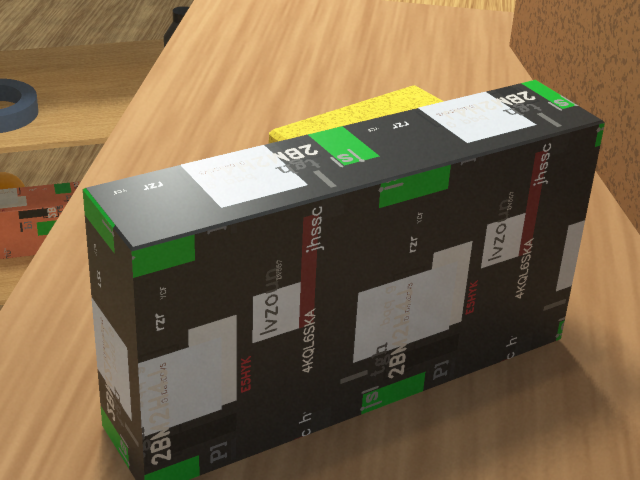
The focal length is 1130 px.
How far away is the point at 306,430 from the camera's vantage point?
378 millimetres

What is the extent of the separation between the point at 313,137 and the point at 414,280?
0.187 ft

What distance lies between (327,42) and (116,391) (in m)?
0.35

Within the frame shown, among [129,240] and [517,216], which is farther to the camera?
[517,216]

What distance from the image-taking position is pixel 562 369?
0.41 metres

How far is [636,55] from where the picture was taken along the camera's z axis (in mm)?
491

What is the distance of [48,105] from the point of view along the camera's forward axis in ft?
5.02

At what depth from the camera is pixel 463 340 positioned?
15.67 inches

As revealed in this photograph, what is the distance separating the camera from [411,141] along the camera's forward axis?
1.181 ft

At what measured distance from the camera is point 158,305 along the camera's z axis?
0.32 meters

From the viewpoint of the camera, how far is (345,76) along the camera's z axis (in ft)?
2.03

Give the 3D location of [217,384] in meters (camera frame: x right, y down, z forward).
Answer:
(-0.031, 0.044, 0.345)

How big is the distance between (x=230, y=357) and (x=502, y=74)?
33.9cm

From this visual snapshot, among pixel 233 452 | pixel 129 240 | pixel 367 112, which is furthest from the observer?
pixel 367 112

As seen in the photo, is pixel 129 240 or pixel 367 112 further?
pixel 367 112

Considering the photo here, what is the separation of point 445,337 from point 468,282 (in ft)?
0.07

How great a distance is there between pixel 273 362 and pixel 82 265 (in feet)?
0.44

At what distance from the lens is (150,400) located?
0.33 metres

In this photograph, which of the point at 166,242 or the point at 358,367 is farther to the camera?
the point at 358,367

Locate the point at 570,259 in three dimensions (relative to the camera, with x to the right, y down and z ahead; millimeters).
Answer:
(90, 7, 407)

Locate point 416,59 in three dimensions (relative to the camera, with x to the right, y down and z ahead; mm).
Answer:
(55, -102, 641)

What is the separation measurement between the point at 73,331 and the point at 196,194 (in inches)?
4.71

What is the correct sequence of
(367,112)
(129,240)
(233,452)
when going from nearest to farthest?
1. (129,240)
2. (233,452)
3. (367,112)
